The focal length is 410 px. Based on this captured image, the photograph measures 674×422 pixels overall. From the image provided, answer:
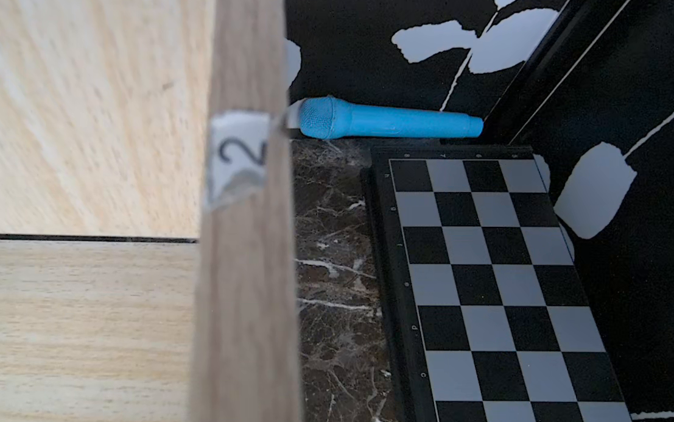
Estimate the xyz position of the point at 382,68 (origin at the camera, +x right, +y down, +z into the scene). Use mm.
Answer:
(44, -149, 509)

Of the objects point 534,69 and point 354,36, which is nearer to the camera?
point 354,36

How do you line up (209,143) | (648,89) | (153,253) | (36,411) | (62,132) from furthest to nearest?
(648,89) > (153,253) > (36,411) > (62,132) > (209,143)

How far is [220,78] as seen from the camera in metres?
0.07

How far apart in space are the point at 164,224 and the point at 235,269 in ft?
0.28

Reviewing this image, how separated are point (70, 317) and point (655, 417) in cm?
47.9

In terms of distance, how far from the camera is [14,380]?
124mm

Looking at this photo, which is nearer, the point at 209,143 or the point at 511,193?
the point at 209,143

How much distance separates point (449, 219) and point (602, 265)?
148 mm

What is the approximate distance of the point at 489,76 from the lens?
550 mm

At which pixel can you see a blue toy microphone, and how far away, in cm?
[381, 119], 53.7 cm

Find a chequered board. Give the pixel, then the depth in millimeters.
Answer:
(508,330), 412 millimeters

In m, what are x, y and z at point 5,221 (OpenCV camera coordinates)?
(-0.113, 0.002, 0.118)

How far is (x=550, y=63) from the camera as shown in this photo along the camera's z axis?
0.52 meters

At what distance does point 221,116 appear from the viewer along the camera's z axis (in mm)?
68

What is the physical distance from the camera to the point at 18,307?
0.447ft

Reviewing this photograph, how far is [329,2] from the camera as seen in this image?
427mm

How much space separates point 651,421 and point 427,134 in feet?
1.10

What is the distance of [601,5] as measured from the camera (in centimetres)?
46.7
